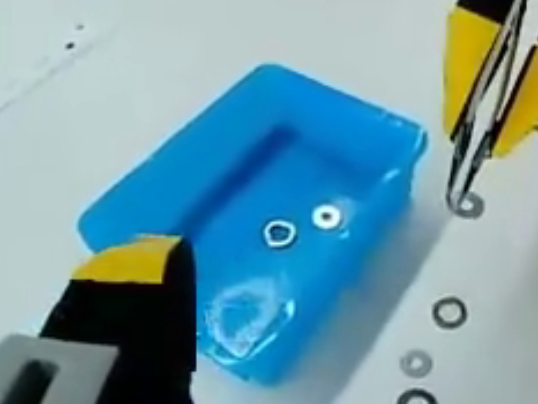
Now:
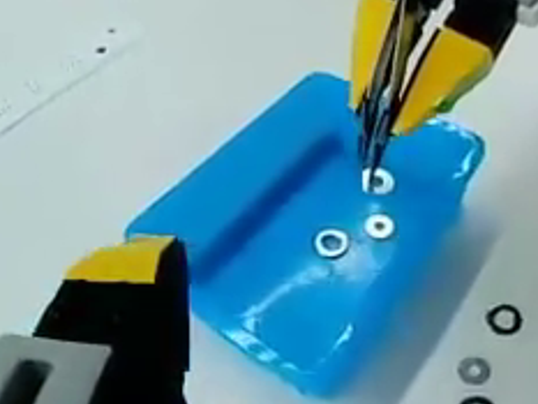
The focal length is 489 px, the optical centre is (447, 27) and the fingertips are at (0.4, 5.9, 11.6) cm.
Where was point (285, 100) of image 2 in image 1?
[234, 91]
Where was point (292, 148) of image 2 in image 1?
[243, 140]
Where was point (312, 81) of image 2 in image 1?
[264, 72]
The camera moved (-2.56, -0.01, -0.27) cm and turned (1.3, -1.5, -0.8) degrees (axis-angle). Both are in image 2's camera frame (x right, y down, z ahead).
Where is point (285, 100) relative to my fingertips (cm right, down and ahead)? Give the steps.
Same point in image 1: (234, 91)
Lens distortion: too large to triangulate
Depth by eye ≈ 28.0 cm
Right of the camera ≈ -9.7 cm
Down from the camera ≈ 4.4 cm
From the fingertips = (right, down, depth) - fingertips = (-9.7, 4.4, 28.0) - (0.4, 5.9, 11.6) = (-10.1, -1.5, 16.4) cm
If I closed now, would that point be between the fingertips? no
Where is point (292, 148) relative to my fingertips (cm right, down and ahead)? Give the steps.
Same point in image 1: (243, 140)
Lens distortion: too large to triangulate
Depth by eye ≈ 29.5 cm
Right of the camera ≈ -9.9 cm
Down from the camera ≈ 7.8 cm
From the fingertips = (right, down, depth) - fingertips = (-9.9, 7.8, 29.5) - (0.4, 5.9, 11.6) = (-10.3, 1.9, 17.9) cm
If I closed now, would that point be between the fingertips? no
